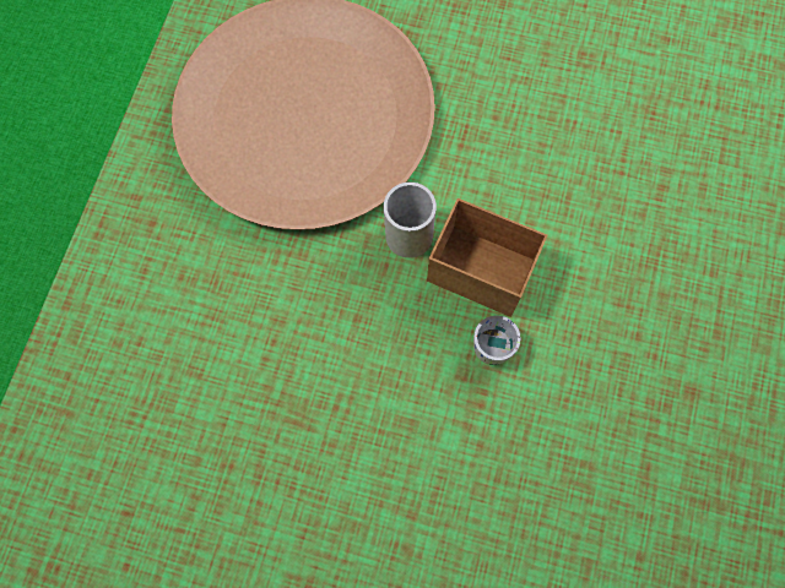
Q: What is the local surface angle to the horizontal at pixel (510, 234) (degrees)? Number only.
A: 90
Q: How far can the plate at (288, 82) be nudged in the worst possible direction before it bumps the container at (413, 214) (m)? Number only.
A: 0.014
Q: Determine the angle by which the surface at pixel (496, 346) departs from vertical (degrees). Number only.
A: 90
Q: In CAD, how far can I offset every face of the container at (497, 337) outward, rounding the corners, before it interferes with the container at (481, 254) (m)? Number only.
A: 0.013
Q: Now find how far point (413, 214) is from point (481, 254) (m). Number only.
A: 0.078
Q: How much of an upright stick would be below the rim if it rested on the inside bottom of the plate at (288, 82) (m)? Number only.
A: 0.018
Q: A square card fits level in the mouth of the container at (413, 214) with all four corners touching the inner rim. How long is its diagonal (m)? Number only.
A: 0.042
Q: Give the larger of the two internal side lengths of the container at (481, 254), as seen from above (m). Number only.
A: 0.085
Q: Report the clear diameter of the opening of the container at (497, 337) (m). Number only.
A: 0.037
